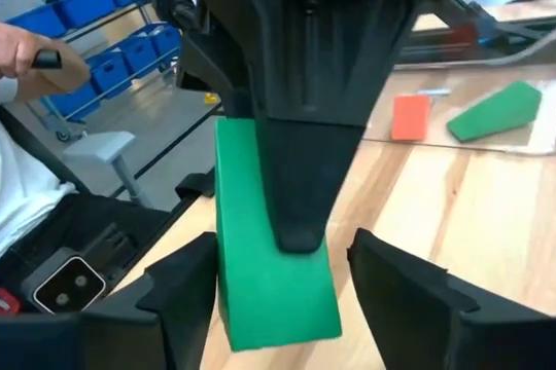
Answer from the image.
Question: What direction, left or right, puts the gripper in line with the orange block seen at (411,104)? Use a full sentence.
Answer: With respect to the fingers, the orange block seen at (411,104) is located on the right.

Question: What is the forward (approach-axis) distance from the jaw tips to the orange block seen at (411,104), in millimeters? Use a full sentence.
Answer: For the fingertips to be even with the orange block seen at (411,104), the arm must advance 222 millimeters.

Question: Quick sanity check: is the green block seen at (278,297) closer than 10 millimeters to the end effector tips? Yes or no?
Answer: No.

